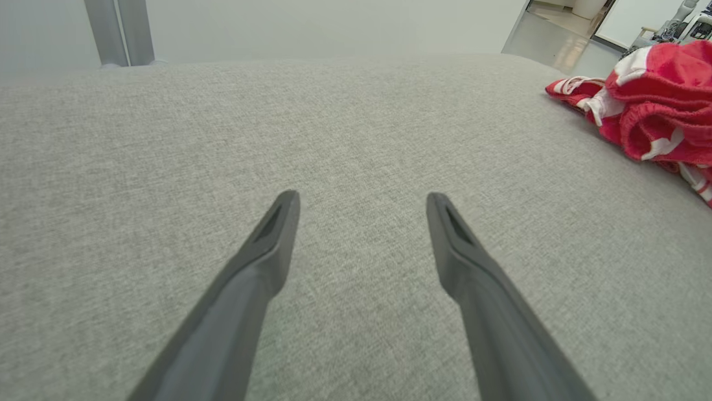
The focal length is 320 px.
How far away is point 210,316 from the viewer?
0.209ft

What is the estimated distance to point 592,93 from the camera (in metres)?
0.324

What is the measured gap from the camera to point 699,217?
0.247 meters

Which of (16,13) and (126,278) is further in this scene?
(16,13)

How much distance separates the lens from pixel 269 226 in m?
0.091

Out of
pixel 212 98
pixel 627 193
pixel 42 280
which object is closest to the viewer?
pixel 42 280

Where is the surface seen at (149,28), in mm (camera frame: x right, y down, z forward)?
(-313, -261, 454)

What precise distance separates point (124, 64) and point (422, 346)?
22.95 inches

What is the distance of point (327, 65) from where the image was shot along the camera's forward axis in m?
0.305

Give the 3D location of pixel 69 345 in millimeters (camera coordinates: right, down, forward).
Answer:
(-86, 44, 92)

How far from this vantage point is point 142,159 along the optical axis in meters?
0.151

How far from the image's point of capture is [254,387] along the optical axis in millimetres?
96

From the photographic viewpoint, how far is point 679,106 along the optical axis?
254 mm

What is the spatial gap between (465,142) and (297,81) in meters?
0.143

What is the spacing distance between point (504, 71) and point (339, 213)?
382mm

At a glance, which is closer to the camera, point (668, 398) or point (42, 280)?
point (42, 280)

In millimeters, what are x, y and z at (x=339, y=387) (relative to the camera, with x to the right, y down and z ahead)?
(-5, 59, 102)

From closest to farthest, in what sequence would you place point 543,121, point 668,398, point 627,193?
point 668,398 → point 627,193 → point 543,121

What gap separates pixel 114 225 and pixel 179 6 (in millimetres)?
484

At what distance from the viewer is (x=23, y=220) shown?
0.378 feet

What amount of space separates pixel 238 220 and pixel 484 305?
0.104 metres

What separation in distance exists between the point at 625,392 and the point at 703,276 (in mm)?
137
